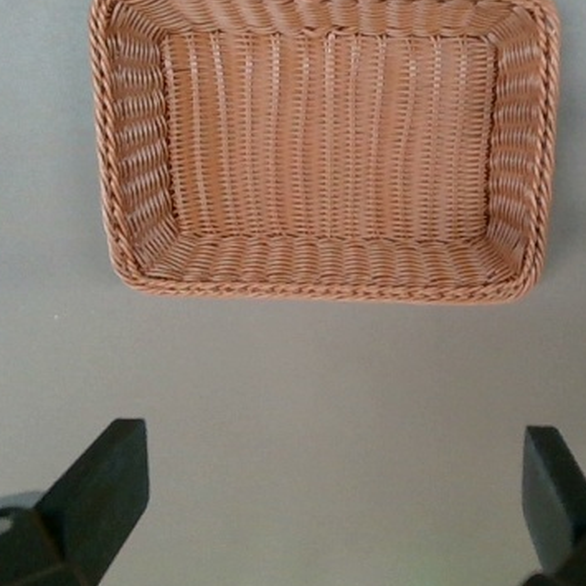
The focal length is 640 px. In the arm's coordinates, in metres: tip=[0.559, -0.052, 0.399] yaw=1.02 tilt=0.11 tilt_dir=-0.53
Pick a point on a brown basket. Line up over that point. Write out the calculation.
Brown basket: pixel (335, 137)
Going straight down, the gripper lands at: (363, 198)
Gap right in the picture ≈ -0.022 m
Gap up in the picture ≈ 0.052 m
Picture right, in the arm's axes = (cos(yaw), sin(yaw)) = (cos(1.02), sin(1.02)) = (0.523, 0.852)
Picture up, in the arm's axes = (-sin(yaw), cos(yaw)) = (-0.852, 0.523)
Move = gap right × picture right + gap up × picture up = -0.022 × (0.523, 0.852) + 0.052 × (-0.852, 0.523) = (-0.056, 0.008) m
Target = tip + move = (0.559, -0.052) + (-0.056, 0.008) = (0.503, -0.044) m
Length of the move = √((-0.056)² + 0.008²) = 0.057 m
Lined up already (within 0.02 m)? 0.057 ≥ 0.02, so no
